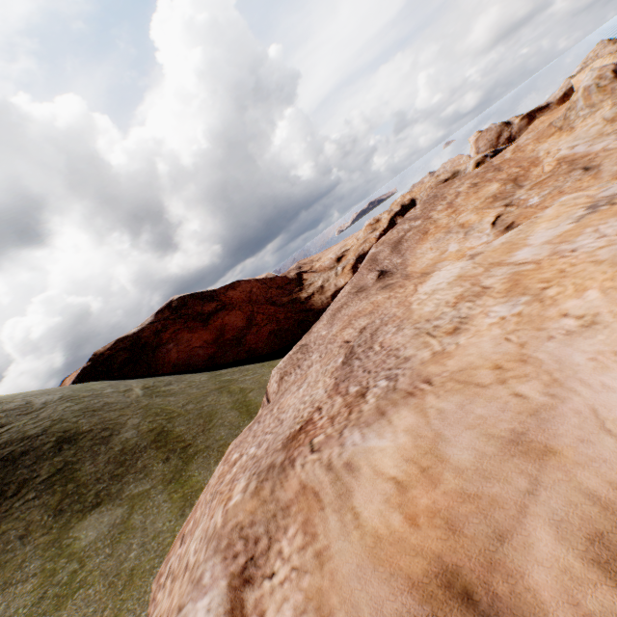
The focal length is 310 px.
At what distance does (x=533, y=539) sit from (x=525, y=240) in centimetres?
796

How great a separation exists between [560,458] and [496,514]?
3.55 feet

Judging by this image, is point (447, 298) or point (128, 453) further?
point (128, 453)

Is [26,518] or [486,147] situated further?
[486,147]

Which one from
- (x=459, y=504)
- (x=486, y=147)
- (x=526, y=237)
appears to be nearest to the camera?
(x=459, y=504)

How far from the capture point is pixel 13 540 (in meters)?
9.02

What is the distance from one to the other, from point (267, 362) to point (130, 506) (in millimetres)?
12765

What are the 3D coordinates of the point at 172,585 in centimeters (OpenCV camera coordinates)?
(-241, 490, 545)

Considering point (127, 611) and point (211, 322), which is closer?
point (127, 611)

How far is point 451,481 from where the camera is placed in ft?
13.3

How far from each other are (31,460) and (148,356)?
12.3 meters

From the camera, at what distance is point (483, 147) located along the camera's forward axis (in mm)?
53375

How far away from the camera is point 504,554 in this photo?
316 centimetres

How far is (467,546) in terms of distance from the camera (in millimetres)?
3342

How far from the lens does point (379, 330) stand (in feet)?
31.3

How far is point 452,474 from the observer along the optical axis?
4.11 meters

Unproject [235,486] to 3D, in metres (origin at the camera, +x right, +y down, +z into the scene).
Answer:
(-1.39, 3.39, 5.88)

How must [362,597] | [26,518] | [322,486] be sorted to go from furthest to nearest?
1. [26,518]
2. [322,486]
3. [362,597]

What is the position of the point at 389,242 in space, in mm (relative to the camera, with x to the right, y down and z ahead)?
(5409, -4385, 20484)

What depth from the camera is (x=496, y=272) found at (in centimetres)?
823

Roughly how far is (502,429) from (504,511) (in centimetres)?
117

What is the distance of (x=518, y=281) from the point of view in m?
7.31

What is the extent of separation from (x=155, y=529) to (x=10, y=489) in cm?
683
